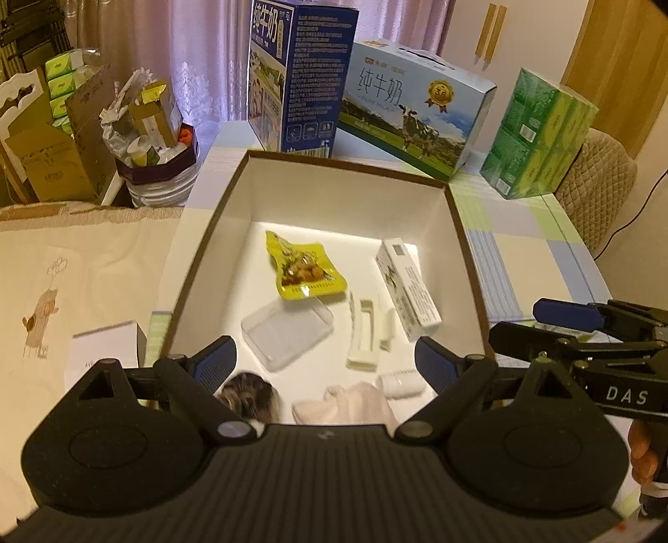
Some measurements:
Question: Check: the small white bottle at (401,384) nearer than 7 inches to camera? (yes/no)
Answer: No.

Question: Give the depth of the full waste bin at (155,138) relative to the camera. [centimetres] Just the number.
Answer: 79.1

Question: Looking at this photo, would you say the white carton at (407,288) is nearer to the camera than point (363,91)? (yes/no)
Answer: Yes.

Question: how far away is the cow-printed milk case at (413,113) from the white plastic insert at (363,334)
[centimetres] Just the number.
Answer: 40.3

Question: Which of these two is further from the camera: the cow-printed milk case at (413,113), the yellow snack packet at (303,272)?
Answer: cow-printed milk case

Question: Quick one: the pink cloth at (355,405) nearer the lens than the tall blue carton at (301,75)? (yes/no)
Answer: Yes.

